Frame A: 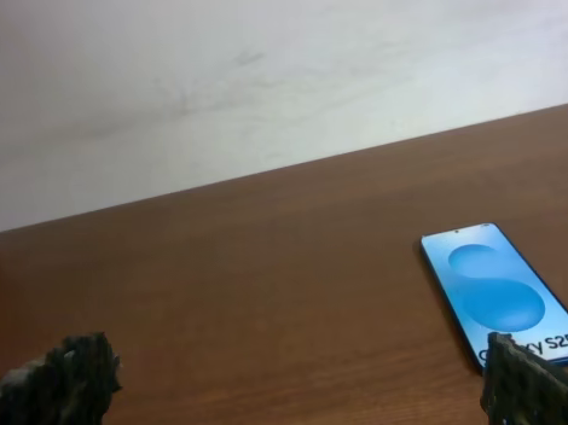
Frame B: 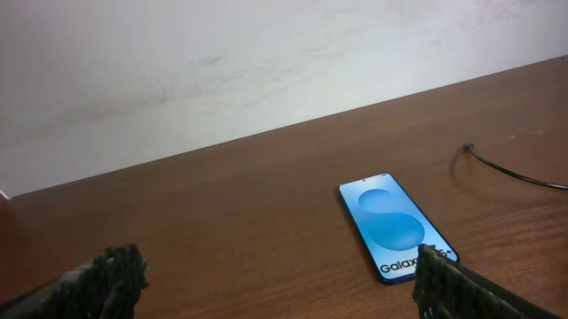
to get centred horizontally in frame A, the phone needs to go left.
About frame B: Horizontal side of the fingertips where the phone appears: right
